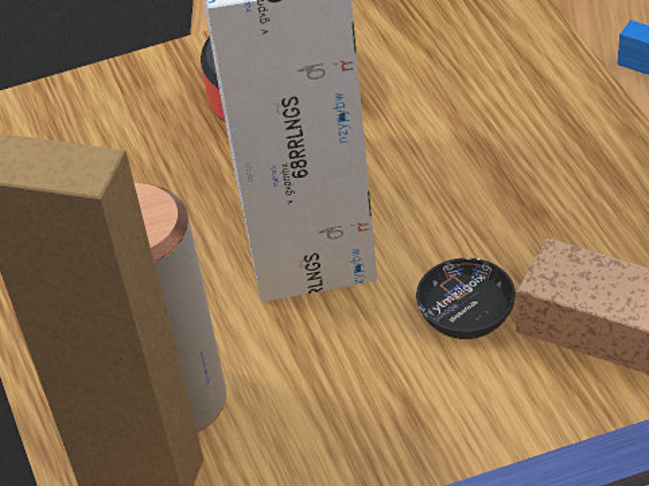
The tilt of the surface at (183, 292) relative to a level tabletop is 90 deg.
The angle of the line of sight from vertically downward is 44 deg.
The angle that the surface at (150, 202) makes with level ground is 0 deg.
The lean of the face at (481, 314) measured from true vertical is 90 deg.
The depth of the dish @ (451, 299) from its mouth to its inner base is 0.009 m.
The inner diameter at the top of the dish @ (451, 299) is 0.050 m.
